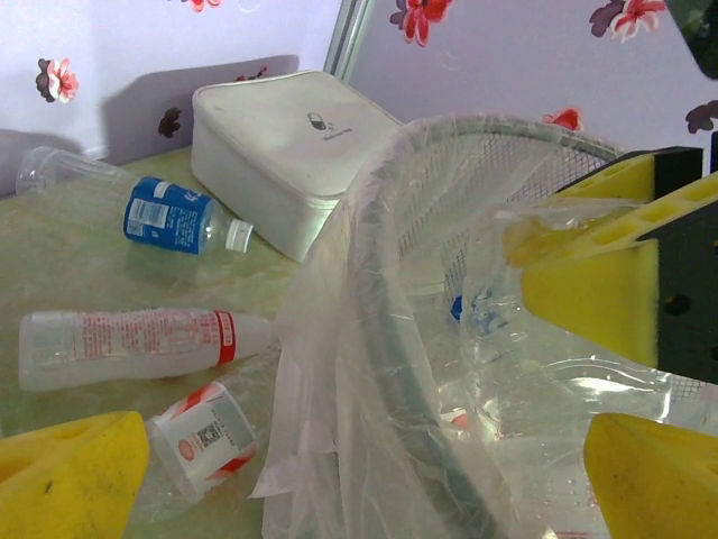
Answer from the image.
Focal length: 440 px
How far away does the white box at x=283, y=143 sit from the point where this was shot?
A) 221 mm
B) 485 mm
B
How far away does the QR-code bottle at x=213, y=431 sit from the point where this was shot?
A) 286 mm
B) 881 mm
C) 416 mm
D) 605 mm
A
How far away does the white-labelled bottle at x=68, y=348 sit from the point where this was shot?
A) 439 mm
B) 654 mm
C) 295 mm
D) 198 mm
C
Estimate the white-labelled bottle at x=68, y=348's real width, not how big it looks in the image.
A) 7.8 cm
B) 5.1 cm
B
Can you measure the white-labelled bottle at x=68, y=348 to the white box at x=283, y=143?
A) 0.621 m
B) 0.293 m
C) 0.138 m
B
